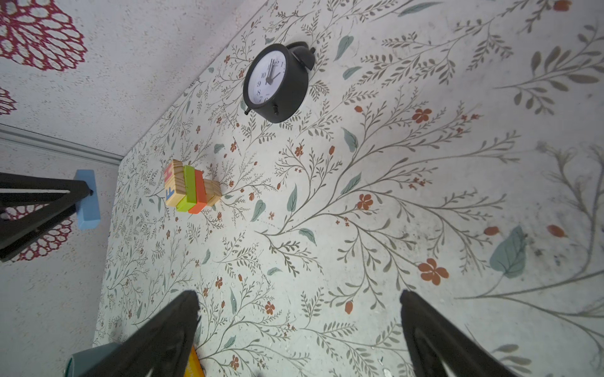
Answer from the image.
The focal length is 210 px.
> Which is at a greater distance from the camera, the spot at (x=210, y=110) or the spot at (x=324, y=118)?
the spot at (x=210, y=110)
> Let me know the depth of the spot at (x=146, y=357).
6.4 centimetres
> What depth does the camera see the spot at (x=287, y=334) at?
23.2 centimetres
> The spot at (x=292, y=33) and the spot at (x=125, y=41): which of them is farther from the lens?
the spot at (x=125, y=41)
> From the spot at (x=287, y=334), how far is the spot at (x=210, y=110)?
39.3 centimetres
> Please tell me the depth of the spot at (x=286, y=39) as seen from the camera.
33.1 centimetres
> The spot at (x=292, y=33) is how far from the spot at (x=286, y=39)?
1.2 centimetres
